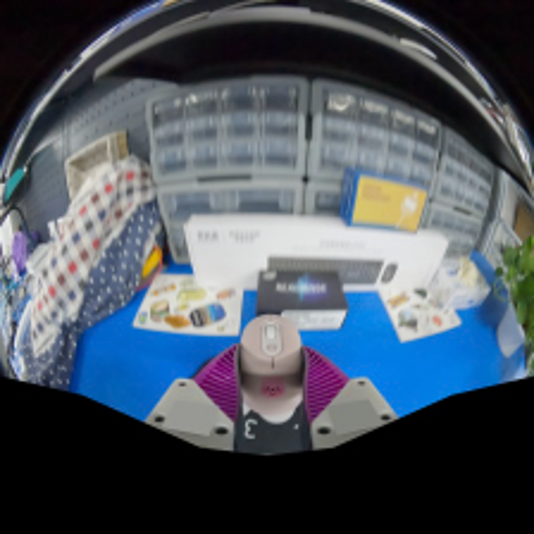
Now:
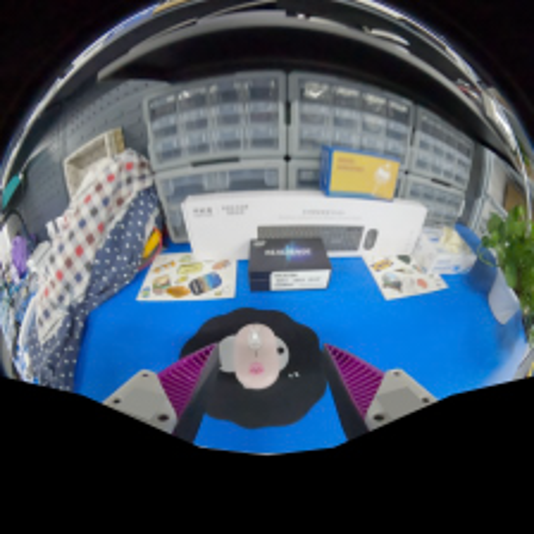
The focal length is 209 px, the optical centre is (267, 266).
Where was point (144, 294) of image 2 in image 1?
[141, 319]
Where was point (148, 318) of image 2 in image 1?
[144, 348]
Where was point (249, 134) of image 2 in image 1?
[263, 149]
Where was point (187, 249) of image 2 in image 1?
[189, 271]
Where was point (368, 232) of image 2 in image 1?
[387, 266]
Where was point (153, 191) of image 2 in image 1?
[155, 206]
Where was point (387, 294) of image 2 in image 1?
[402, 334]
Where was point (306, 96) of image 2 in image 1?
[330, 109]
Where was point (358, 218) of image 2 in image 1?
[379, 251]
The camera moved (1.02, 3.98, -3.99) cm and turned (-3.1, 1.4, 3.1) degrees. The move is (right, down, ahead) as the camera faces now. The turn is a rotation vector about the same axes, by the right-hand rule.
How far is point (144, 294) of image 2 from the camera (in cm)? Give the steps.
Match in image 1: (141, 319)
Lens distortion: too large to triangulate
Depth ≈ 37.8 cm
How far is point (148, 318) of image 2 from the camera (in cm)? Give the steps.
Match in image 1: (144, 348)
Lens distortion: too large to triangulate
Depth ≈ 33.5 cm
